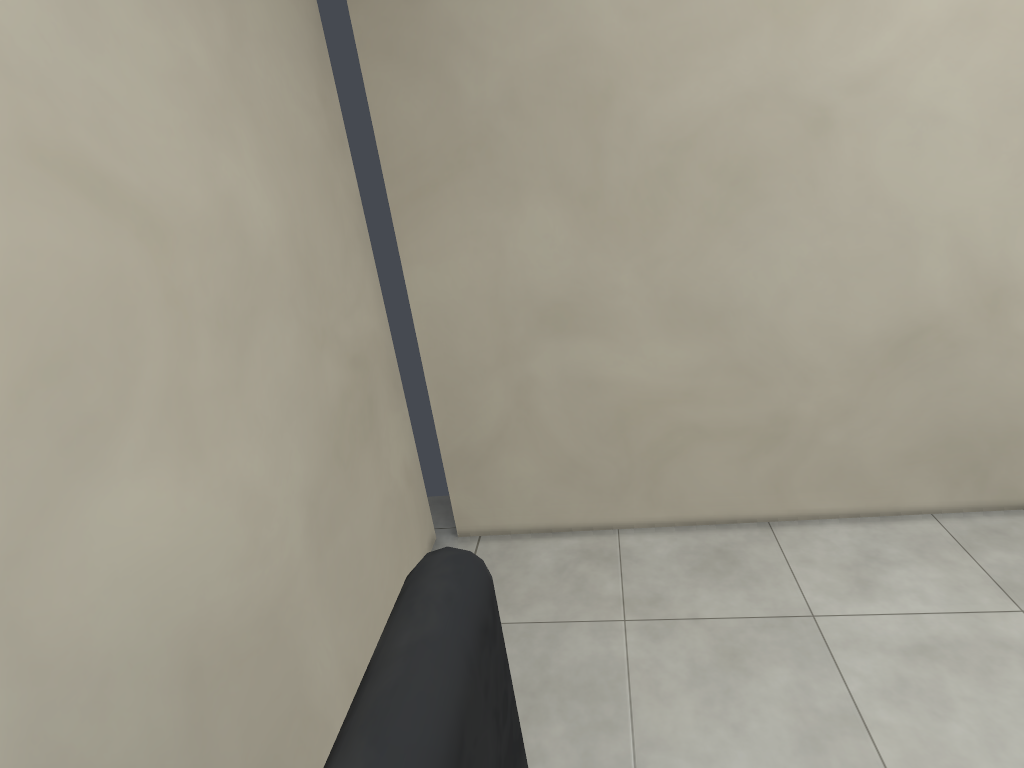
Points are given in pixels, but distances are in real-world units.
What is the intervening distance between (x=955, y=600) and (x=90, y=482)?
1647 mm

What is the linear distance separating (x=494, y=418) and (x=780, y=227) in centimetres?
87.0

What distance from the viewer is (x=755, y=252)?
1429 millimetres

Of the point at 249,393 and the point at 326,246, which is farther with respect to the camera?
the point at 326,246

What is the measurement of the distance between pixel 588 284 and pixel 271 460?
0.868 meters

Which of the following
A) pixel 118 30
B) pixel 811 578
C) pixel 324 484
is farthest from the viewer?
pixel 811 578

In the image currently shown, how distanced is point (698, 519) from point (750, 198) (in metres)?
0.884

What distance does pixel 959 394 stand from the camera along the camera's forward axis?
1491 mm

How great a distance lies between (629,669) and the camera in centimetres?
128.0

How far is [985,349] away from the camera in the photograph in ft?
4.737

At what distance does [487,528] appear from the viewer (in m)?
1.813

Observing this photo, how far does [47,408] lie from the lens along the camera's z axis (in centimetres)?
62.1

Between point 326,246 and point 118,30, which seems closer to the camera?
point 118,30

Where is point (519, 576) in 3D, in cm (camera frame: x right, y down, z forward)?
(2.0, 52.5, 162.0)

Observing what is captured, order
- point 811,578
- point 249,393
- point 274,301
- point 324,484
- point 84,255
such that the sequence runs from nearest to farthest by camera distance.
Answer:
point 84,255, point 249,393, point 274,301, point 324,484, point 811,578

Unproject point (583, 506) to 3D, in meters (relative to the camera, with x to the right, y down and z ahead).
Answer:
(0.210, 0.359, 1.743)

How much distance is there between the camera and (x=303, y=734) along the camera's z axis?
1032 mm

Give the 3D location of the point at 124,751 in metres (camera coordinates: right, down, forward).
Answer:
(-0.440, 0.417, 0.675)

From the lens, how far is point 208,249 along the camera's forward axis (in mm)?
899

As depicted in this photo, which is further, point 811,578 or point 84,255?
point 811,578

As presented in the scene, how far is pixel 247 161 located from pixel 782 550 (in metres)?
1.526

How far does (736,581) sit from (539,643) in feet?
1.697

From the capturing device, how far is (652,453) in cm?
165.4
